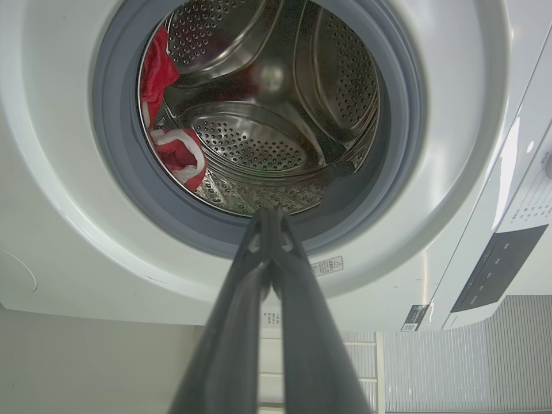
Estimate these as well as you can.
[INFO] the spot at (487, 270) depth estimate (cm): 38.5
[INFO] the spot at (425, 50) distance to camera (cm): 25.2
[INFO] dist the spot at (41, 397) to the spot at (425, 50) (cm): 90.1
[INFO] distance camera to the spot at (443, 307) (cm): 42.1
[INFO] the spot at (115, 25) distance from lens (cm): 25.1
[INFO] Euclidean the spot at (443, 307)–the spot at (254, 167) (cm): 51.9
